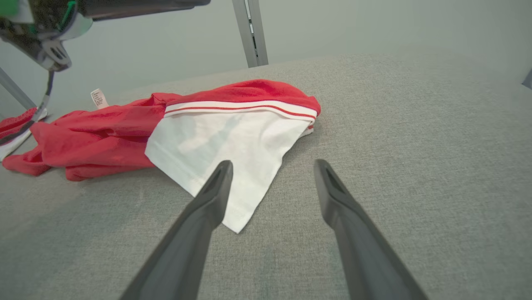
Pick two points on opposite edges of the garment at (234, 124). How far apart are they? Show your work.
Actual size ≈ 13.9 cm
Opposite edges: (187, 191), (266, 80)
Size in pixels = √((266 - 187)² + (191 - 80)²) = 136 px
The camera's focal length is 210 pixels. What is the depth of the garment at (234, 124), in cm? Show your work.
Depth = focal length × actual size / size in pixels = 210 × 13.9 / 136 = 21.5 cm
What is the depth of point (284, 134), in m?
0.192
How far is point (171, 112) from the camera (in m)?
0.217
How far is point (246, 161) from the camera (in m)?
0.191
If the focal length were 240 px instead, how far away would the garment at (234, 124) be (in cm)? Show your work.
Depth = focal length × actual size / size in pixels = 240 × 13.9 / 136 = 24.5 cm
